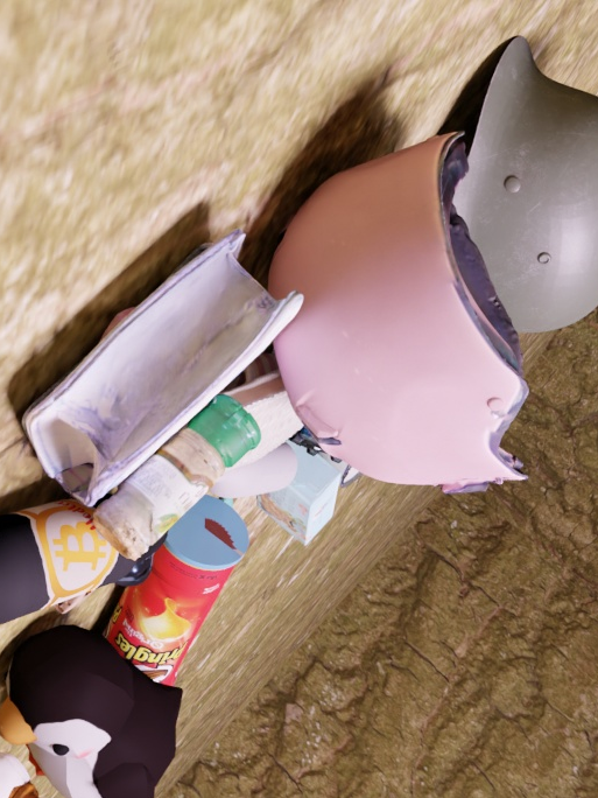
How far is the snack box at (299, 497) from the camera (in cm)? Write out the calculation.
Edges: (323, 453), (283, 528)
Real size across the view ≈ 9.2 cm
Apparent size = sqrt((323 - 283)^2 + (528 - 453)^2) = 85 px
Focal length ≈ 1070 px
Depth = focal length * real size / apparent size = 1070 * 9.2 / 85 = 115.8 cm
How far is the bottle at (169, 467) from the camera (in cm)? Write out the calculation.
Edges: (107, 540), (248, 410)
Real size across the view ≈ 11.5 cm
Apparent size = sqrt((248 - 107)^2 + (540 - 410)^2) = 192 px
Depth = focal length * real size / apparent size = 1070 * 11.5 / 192 = 64.1 cm
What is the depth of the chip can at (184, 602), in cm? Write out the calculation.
Edges: (227, 500), (136, 667)
Real size across the view ≈ 17.2 cm
Apparent size = sqrt((227 - 136)^2 + (667 - 500)^2) = 190 px
Depth = focal length * real size / apparent size = 1070 * 17.2 / 190 = 96.9 cm
